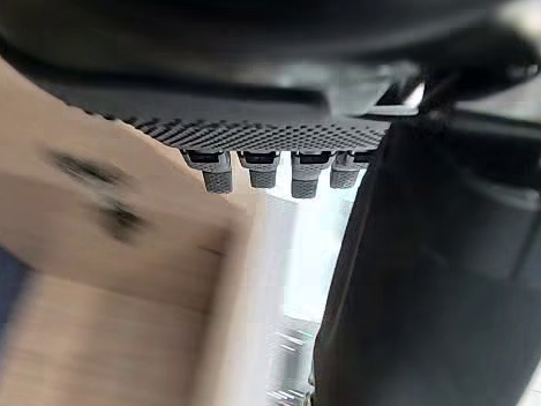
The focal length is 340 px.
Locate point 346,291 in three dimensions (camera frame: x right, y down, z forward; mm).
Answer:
(14, 16, 60)

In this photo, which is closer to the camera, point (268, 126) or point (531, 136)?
point (531, 136)

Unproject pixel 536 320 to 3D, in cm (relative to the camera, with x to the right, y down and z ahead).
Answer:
(3.7, 1.6, 4.5)

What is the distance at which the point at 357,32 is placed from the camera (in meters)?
0.045

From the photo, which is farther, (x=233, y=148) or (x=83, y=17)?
(x=233, y=148)

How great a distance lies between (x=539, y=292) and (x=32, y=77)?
81 millimetres

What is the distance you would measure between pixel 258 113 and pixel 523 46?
0.037 metres

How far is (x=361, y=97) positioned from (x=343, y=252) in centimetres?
2.8

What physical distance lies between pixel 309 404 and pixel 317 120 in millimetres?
62

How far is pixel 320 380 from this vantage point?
0.067 m

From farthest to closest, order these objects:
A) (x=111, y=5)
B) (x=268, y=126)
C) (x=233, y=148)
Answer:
(x=233, y=148)
(x=268, y=126)
(x=111, y=5)

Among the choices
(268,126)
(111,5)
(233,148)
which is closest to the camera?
(111,5)

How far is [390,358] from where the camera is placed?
5.4 cm

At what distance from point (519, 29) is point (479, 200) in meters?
0.021

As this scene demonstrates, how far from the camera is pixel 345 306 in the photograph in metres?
0.060

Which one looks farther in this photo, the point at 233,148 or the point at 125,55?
the point at 233,148

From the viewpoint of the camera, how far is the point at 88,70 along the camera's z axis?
0.054 m

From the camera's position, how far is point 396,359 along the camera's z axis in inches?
2.10

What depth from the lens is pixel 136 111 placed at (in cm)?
6.4

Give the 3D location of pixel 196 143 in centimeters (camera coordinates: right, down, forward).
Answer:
(-2.0, -1.6, 9.5)

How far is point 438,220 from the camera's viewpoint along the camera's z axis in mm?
47

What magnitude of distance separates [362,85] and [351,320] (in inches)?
1.51

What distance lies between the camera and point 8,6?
0.049 metres
